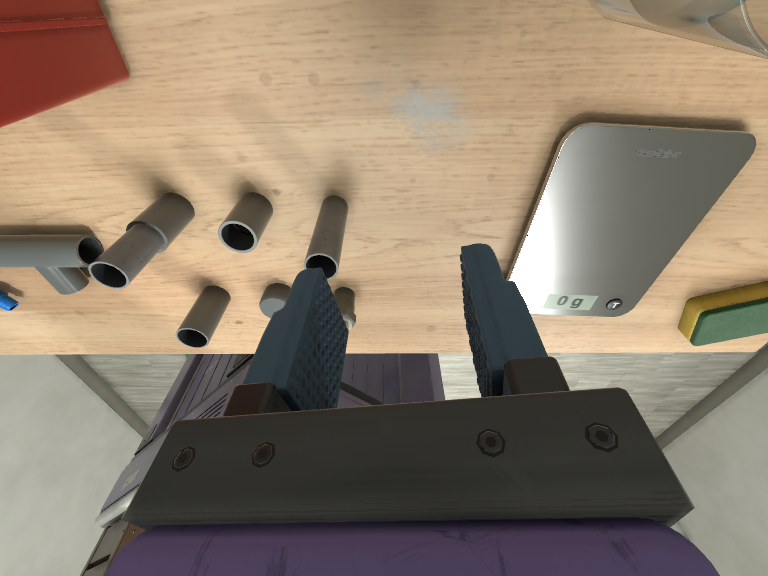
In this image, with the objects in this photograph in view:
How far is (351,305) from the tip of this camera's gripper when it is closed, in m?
0.258

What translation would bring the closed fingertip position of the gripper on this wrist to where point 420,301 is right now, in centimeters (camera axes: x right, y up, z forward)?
(4.1, -1.5, 28.8)

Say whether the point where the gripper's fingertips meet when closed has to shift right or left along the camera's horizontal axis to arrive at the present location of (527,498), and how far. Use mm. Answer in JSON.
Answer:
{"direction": "right", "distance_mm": 16}

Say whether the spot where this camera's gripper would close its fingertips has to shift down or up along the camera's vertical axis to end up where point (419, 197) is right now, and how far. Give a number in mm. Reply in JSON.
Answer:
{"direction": "up", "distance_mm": 92}

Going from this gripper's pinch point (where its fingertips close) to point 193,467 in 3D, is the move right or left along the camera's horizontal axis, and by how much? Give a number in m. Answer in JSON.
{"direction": "left", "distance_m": 0.044}

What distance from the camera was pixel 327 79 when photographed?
260 millimetres

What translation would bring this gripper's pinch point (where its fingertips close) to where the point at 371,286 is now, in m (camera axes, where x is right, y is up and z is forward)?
(-0.021, 0.004, 0.271)

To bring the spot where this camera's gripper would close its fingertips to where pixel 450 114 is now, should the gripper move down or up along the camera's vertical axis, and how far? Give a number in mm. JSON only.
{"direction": "up", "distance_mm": 149}

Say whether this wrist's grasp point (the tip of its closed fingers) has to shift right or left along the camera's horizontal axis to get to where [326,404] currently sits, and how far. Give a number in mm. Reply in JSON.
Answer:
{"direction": "left", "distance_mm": 25}

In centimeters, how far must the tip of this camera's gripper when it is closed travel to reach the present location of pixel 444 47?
22.1

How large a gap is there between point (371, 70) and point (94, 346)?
53.0 centimetres

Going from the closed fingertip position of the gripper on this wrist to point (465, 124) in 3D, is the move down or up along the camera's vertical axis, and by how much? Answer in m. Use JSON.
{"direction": "up", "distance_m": 0.143}

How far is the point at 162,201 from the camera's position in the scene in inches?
12.06

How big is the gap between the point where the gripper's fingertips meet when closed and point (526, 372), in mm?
67

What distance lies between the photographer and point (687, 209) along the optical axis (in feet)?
1.036

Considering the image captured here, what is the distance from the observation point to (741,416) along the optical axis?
197.4cm

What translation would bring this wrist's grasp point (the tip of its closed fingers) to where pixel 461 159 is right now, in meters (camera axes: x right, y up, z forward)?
(0.066, 0.121, 0.170)

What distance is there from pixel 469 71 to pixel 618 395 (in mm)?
275

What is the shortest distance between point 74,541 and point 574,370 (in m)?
3.044

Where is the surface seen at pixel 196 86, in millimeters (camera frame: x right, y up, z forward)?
(-150, 162, 263)
